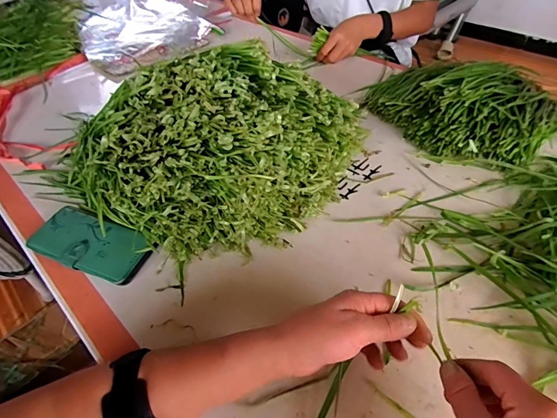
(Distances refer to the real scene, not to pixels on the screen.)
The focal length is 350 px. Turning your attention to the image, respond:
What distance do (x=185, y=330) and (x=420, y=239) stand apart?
0.995 feet

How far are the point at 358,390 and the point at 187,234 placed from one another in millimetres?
259

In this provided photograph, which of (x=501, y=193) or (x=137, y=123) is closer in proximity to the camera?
(x=137, y=123)

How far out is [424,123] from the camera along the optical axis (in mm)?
553

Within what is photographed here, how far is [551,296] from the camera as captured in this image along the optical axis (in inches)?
14.47

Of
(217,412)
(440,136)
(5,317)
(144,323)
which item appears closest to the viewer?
(217,412)

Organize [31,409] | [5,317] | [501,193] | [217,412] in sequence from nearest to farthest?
[31,409] < [217,412] < [501,193] < [5,317]

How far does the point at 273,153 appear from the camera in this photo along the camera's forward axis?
16.63 inches

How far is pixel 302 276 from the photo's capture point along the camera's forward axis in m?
0.42

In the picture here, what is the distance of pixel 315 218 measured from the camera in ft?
1.54

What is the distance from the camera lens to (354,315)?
0.936 feet

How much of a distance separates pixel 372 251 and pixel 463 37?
260.6cm

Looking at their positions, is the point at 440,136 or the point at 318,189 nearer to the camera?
the point at 318,189

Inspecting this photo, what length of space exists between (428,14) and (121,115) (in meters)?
0.82

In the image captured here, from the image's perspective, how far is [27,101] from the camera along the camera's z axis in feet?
2.41

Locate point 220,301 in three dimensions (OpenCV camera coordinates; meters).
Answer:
(-0.067, 0.107, 0.405)

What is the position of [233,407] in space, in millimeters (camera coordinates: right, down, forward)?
(-42, 184, 323)

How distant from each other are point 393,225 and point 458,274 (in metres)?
0.10

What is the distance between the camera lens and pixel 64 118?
27.80 inches

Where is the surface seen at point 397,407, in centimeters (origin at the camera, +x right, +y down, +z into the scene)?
(10.9, 18.0, 31.7)

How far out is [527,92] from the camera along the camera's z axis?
0.57m

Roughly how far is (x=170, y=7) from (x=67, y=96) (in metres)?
0.59

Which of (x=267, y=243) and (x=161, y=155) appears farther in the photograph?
(x=267, y=243)
